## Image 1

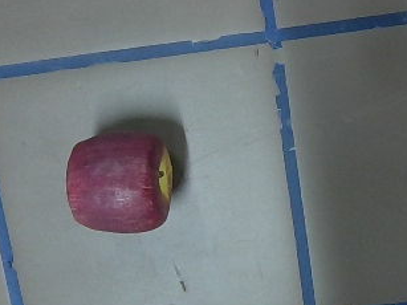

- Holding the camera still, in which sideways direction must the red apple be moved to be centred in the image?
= right
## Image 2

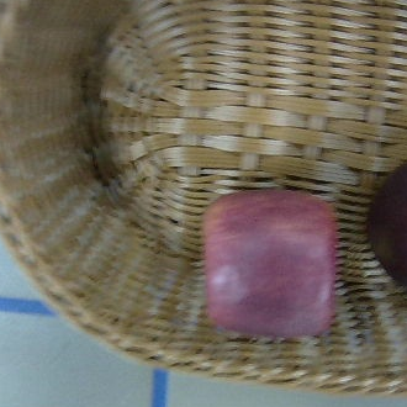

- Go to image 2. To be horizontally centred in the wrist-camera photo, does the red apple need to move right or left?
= left
